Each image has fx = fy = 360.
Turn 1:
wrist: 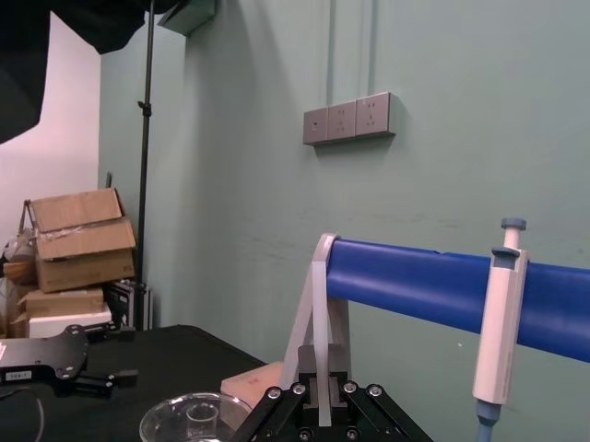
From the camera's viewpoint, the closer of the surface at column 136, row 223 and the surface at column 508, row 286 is the surface at column 508, row 286.
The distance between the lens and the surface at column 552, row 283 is twenty-eight centimetres.
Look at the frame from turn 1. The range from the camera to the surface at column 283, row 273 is one hundred nine centimetres.
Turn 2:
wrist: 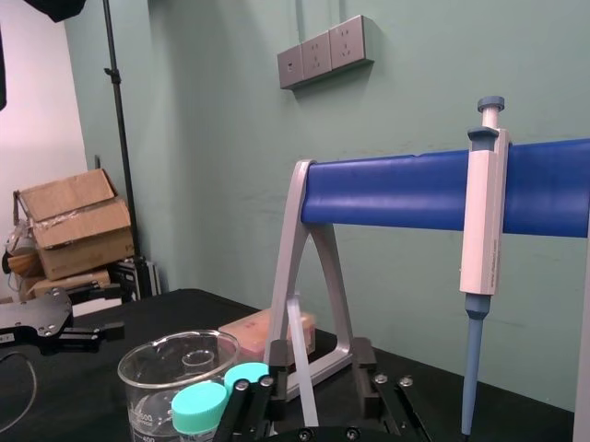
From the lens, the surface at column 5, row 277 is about two hundred twenty-three centimetres away.
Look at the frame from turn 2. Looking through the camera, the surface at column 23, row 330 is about thirty-six centimetres away.
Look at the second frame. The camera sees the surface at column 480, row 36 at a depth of sixty-one centimetres.
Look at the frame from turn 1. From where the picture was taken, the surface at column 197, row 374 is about sixty-four centimetres away.
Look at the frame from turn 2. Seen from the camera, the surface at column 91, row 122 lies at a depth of two hundred thirty-four centimetres.
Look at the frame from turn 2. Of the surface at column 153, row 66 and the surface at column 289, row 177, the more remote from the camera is the surface at column 153, row 66.
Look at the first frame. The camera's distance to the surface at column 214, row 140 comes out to one hundred forty centimetres.
